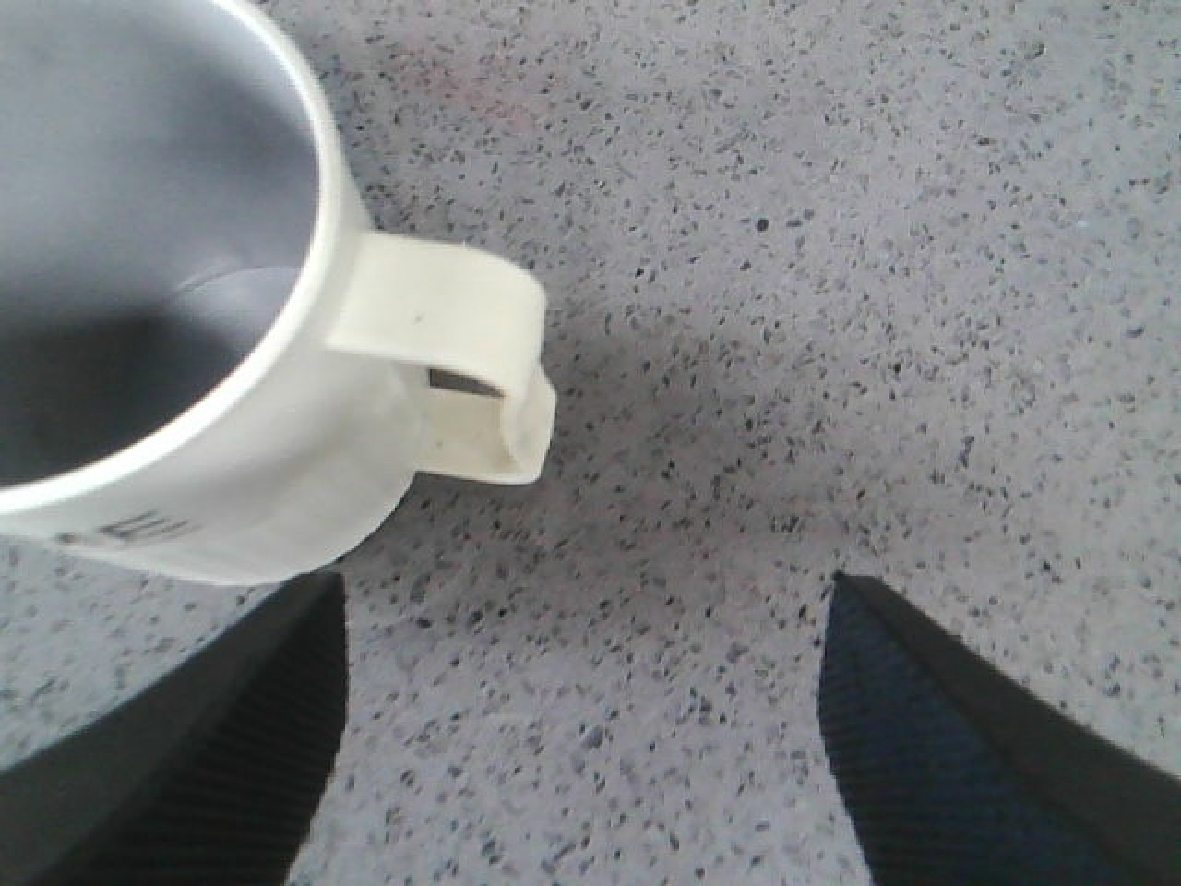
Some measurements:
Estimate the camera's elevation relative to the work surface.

8.0 inches

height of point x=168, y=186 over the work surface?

1.8 inches

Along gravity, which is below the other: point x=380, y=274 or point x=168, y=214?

point x=168, y=214

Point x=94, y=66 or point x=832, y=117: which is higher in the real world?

point x=94, y=66

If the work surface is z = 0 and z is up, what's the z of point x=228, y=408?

3.7 inches

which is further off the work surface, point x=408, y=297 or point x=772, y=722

point x=408, y=297

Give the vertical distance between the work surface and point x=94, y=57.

3.2 inches

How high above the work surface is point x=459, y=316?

3.3 inches

